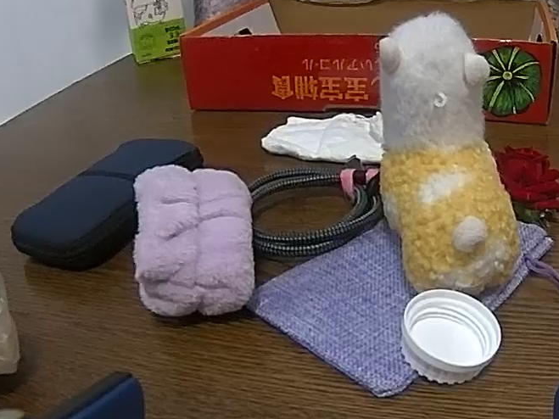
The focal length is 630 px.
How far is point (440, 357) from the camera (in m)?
0.24
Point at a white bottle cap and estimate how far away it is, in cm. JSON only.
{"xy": [450, 332], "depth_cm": 25.0}
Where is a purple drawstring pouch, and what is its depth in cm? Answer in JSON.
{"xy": [342, 301], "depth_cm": 29.6}
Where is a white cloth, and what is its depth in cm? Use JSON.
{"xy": [347, 136], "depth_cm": 45.9}
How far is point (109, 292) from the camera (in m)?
0.32
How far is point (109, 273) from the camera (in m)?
0.33
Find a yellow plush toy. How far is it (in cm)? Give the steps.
Pixel: (445, 202)
Opposite edges: (414, 18), (464, 291)
Size in pixels = √((464 − 414)² + (291 − 18)²) = 278 px
Real size ≈ 12.7 cm
Distance = focal length × real size / size in pixels = 630 × 12.7 / 278 = 28.8 cm
